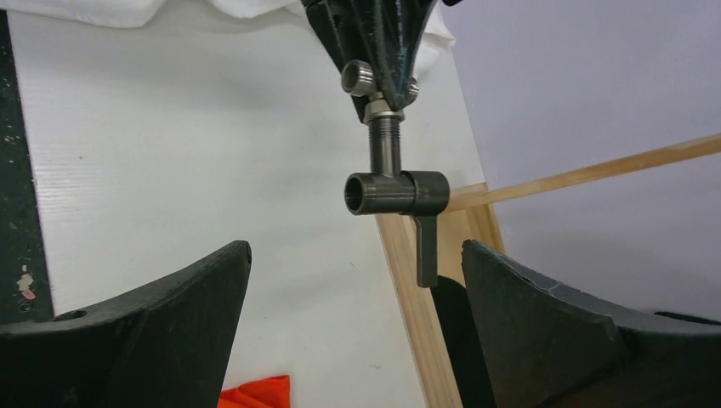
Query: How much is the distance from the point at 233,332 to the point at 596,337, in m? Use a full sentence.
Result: Measured point to point, the point at 233,332 and the point at 596,337 are 0.111 m apart.
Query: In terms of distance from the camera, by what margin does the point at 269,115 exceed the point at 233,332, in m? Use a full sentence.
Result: Relative to the camera, the point at 269,115 is deeper than the point at 233,332 by 0.321 m.
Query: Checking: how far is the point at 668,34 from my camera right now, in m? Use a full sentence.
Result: Along the camera's viewing axis, the point at 668,34 is 0.524 m out.
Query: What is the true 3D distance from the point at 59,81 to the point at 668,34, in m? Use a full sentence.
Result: The direct distance between the point at 59,81 and the point at 668,34 works out to 0.750 m.
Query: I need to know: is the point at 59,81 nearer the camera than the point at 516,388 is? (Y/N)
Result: N
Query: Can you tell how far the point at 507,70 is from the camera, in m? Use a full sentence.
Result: The point at 507,70 sits 0.696 m from the camera.
